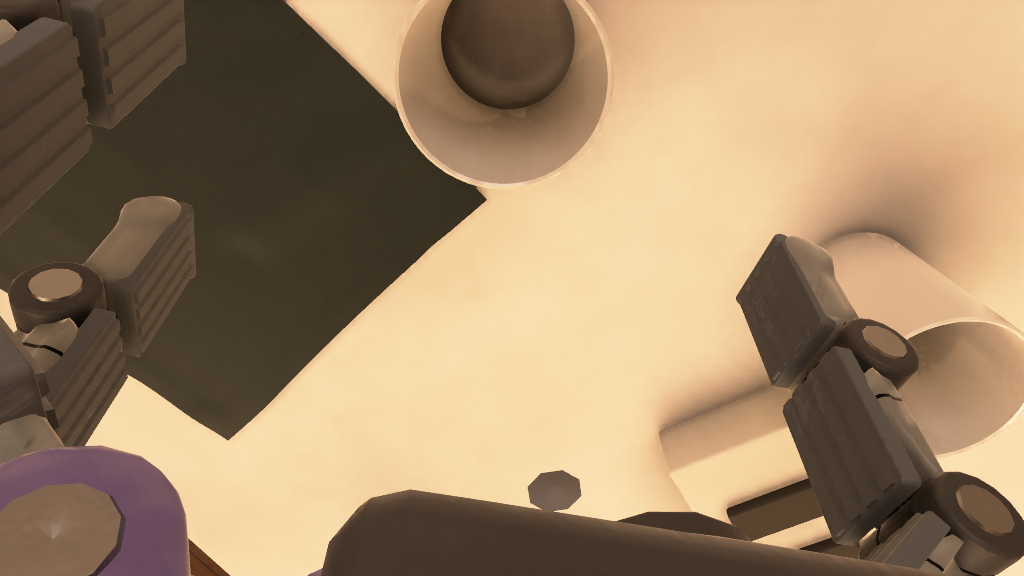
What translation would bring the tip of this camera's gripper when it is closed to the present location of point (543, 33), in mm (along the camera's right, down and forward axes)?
(18, -87, 132)

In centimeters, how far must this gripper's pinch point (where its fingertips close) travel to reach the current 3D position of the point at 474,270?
19.7

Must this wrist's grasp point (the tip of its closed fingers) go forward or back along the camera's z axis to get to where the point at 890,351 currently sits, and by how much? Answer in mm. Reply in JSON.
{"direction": "back", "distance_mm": 24}

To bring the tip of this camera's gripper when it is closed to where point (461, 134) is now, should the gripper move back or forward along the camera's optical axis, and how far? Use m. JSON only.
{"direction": "forward", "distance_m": 0.106}

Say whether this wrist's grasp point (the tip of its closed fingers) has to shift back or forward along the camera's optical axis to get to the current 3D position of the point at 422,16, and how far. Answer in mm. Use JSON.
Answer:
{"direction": "forward", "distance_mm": 69}

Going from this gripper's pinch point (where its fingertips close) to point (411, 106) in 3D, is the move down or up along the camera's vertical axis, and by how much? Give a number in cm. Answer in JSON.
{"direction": "up", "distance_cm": 4.2}

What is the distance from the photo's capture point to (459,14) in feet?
0.926

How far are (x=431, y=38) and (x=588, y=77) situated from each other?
0.064 metres

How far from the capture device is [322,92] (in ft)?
1.004

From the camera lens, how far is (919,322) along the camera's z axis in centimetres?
26.0

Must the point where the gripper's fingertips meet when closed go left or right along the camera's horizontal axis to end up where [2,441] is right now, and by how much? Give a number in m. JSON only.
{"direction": "left", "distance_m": 0.034}

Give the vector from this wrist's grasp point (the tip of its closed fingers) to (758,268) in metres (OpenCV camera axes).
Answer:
(0.062, 0.014, 0.006)

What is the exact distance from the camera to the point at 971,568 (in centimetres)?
10.2

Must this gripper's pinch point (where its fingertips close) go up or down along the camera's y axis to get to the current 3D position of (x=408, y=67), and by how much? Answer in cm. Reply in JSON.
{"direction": "up", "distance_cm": 5.5}

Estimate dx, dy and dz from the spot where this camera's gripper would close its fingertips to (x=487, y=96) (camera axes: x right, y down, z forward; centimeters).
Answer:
(-0.6, -6.5, 14.5)

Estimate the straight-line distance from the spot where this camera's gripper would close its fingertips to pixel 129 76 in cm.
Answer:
7.3

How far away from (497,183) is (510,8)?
93 millimetres

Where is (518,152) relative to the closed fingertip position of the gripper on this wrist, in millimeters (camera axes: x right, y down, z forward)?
(7, -32, 103)

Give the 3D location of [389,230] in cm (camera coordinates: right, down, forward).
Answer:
(-6.0, -2.8, 33.8)

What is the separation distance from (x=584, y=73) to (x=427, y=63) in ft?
0.196
